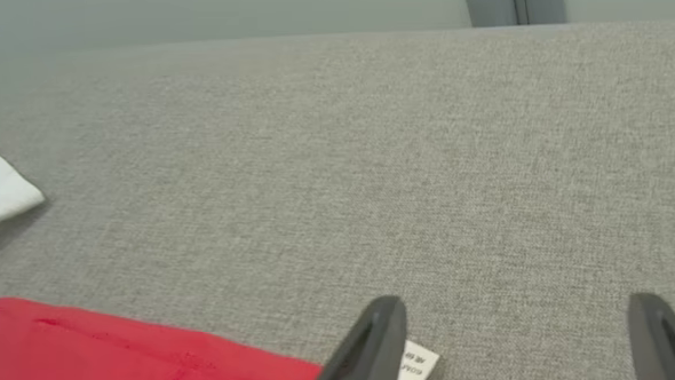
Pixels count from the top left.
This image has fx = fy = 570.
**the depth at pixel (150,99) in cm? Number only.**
33.8

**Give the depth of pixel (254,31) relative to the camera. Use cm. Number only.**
72.7

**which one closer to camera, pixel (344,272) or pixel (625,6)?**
pixel (344,272)

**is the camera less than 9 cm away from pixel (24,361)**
no

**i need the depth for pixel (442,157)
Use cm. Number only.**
22.5

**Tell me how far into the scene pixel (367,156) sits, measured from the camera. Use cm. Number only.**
24.0

